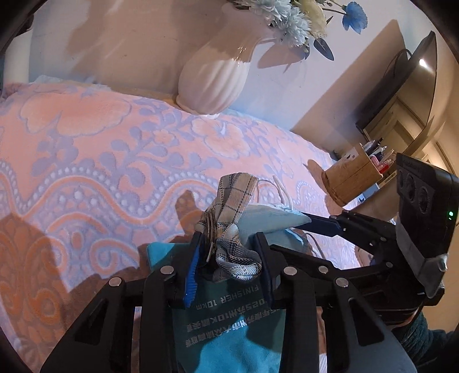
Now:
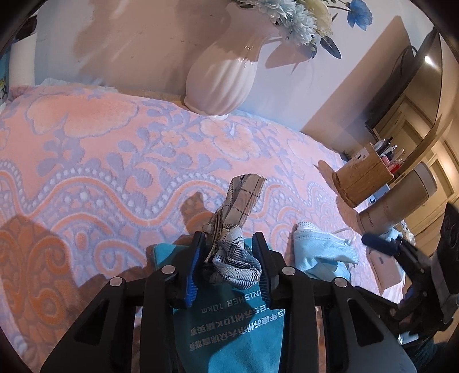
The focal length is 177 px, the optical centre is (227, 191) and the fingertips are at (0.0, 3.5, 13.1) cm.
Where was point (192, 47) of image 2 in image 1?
[185, 46]
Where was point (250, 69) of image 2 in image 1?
[242, 69]
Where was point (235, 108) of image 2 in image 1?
[226, 107]
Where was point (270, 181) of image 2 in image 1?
[260, 179]
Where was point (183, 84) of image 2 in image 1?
[176, 83]
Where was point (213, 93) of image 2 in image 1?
[205, 92]
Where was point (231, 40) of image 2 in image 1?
[225, 41]
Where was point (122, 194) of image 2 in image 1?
[116, 193]
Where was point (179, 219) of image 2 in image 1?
[171, 218]
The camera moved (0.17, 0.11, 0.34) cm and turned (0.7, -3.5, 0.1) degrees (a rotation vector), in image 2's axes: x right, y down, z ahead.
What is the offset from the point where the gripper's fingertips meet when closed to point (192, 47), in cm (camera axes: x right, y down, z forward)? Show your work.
Same point in image 1: (185, 46)
Lens distortion: too large to triangulate
Depth ≈ 19.8 cm
Right of the camera ≈ -5.3 cm
Down from the camera ≈ -21.7 cm
From the fingertips = (right, down, depth) − fingertips = (-5.3, -21.7, 19.8) − (0.0, 3.5, 13.1) = (-5.3, -25.2, 6.7) cm
Is that point where the fingertips would close? no
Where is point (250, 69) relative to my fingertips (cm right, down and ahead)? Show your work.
Same point in image 1: (242, 69)
Lens distortion: too large to triangulate
Depth ≈ 18.6 cm
Right of the camera ≈ 2.9 cm
Down from the camera ≈ -15.5 cm
From the fingertips = (right, down, depth) − fingertips = (2.9, -15.5, 18.6) − (0.0, 3.5, 13.1) = (2.9, -19.0, 5.5) cm
Is that point where the fingertips would close? no
